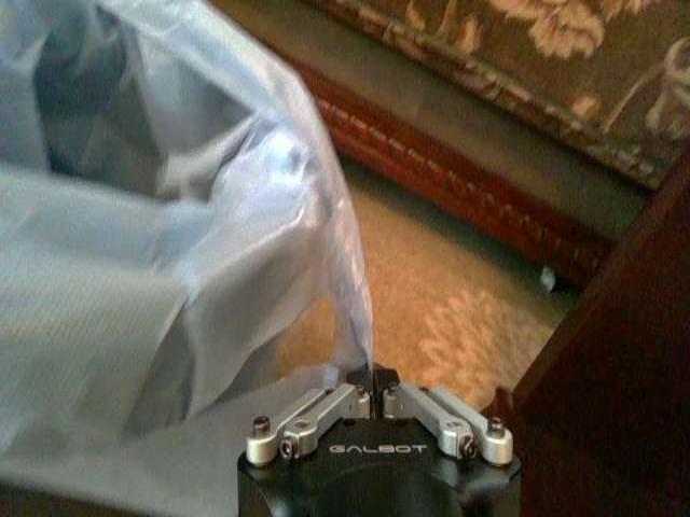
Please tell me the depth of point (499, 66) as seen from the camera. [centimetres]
Depth: 50.7 centimetres.
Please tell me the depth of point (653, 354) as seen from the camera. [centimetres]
Depth: 34.0 centimetres.
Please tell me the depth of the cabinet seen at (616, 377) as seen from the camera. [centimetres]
Depth: 35.8 centimetres.
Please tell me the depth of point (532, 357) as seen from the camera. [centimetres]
Depth: 62.1 centimetres.
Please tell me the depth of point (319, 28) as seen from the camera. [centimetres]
Depth: 62.3 centimetres.
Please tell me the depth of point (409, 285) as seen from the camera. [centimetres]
Depth: 63.1 centimetres.
